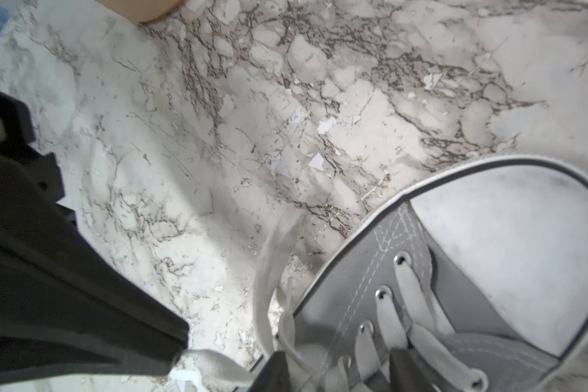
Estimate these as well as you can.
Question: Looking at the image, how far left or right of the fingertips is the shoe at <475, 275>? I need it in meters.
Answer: Right: 0.049 meters.

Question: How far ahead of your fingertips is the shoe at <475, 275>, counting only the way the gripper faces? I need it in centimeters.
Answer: 1.2 centimeters.

